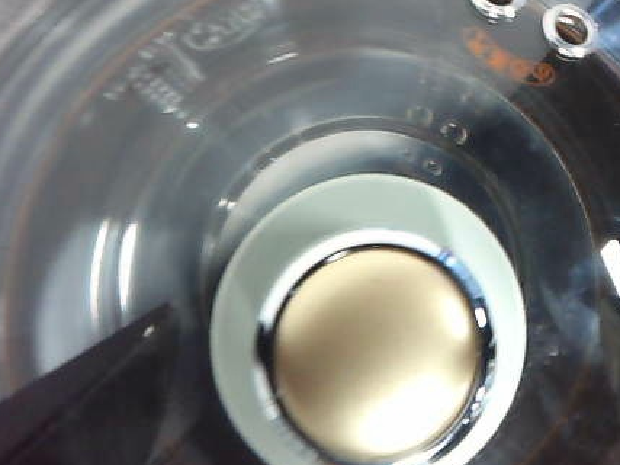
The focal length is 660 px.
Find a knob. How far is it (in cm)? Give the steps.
Position in the image: (375, 348)
Edge pixels: (299, 430), (452, 277)
Apparent size = √((452 − 299)² + (430 − 277)²) = 216 px
Real size ≈ 4.0 cm
Distance = focal length × real size ÷ apparent size = 660 × 4.0 ÷ 216 = 12.2 cm
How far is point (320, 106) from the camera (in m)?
0.271
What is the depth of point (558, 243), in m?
0.278
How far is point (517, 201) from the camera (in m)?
0.285
